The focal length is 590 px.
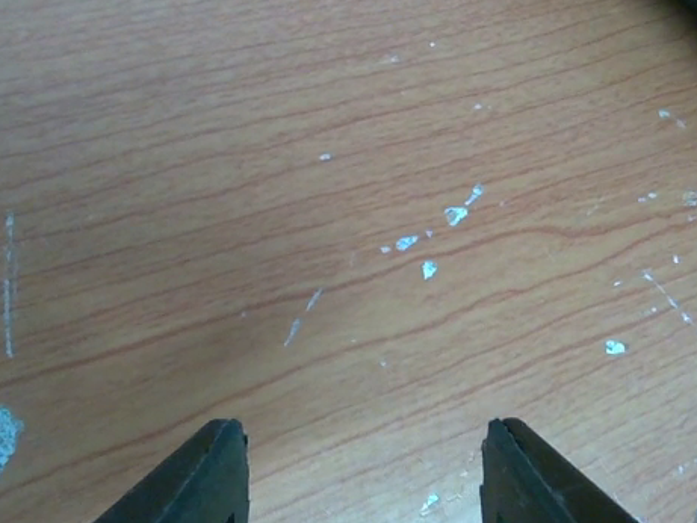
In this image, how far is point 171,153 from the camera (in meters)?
0.136

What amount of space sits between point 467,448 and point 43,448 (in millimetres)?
96

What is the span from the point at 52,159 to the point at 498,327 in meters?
0.114

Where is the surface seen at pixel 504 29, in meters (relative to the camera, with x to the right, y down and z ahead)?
(0.045, -0.067, 0.167)

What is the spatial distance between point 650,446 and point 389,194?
0.101 meters

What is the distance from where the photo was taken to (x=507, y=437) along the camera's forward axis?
0.085 meters

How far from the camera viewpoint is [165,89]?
0.137 meters

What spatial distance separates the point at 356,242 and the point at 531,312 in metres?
0.052

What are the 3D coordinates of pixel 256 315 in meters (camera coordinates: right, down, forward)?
(-0.021, 0.012, 0.137)

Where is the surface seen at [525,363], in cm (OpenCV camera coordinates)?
(4.6, 2.7, 15.5)

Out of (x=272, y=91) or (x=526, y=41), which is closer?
(x=272, y=91)

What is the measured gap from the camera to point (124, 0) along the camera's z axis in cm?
13.7

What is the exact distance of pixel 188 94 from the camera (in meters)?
0.139

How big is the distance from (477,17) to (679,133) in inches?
2.97

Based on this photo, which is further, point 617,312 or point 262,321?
point 617,312

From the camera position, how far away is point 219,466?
0.278 ft

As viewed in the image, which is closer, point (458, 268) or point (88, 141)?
point (88, 141)

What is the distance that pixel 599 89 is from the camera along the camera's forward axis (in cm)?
17.5

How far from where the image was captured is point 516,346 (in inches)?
6.11

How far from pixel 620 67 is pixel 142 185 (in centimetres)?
14.4

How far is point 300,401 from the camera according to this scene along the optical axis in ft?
0.450
